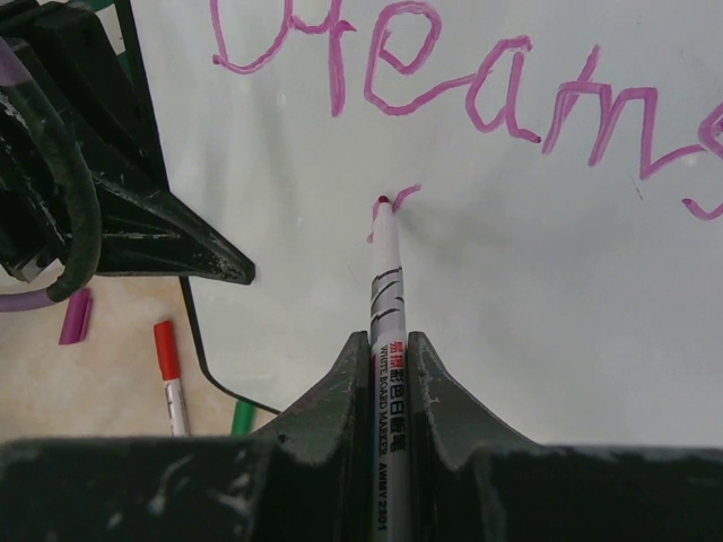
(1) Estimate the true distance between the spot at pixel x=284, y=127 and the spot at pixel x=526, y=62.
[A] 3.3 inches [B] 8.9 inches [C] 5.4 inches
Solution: A
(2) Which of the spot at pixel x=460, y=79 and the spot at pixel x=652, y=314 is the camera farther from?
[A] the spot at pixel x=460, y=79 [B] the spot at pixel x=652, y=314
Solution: B
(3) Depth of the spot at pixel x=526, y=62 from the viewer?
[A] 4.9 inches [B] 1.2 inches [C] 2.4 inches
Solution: A
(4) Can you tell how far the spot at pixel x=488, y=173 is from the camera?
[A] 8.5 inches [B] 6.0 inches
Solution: B
